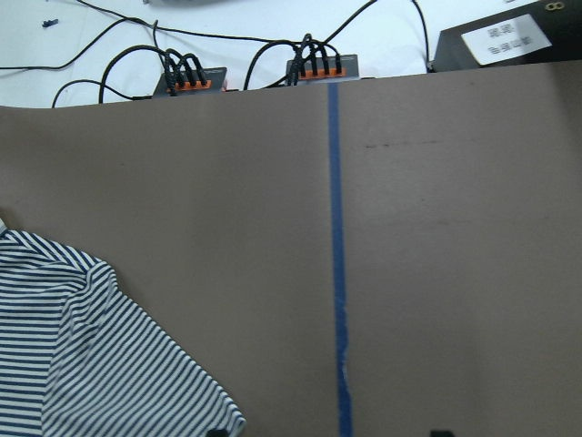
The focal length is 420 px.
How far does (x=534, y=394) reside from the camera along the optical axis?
30.3cm

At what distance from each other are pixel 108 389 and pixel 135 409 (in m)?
0.030

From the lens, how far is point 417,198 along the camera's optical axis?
37.2 cm

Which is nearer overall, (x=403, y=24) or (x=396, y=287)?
(x=396, y=287)

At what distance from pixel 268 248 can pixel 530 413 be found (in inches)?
9.21

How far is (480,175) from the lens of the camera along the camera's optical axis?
371mm

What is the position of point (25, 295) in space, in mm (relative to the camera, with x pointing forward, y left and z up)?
(386, 246, -72)

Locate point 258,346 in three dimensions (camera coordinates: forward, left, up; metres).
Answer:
(0.344, 0.027, -0.106)

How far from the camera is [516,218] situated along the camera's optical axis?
13.89 inches

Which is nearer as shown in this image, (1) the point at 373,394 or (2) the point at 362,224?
(1) the point at 373,394

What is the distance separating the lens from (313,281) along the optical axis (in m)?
0.357

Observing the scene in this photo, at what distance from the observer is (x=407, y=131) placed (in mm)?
397

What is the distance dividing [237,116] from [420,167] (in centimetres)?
18.8

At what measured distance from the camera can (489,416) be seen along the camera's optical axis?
0.302 meters

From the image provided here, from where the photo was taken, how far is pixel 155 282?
378 mm

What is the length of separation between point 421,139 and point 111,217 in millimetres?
305

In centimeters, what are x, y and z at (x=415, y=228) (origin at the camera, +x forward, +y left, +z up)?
(36.2, -10.6, -0.9)

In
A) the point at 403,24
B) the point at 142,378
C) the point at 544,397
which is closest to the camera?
the point at 544,397

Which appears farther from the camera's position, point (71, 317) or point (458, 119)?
point (458, 119)

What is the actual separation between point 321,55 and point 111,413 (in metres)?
0.430

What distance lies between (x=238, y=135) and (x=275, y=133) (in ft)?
0.125

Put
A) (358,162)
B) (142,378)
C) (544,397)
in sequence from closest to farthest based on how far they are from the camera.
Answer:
(544,397) < (142,378) < (358,162)

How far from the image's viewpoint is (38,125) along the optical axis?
463mm
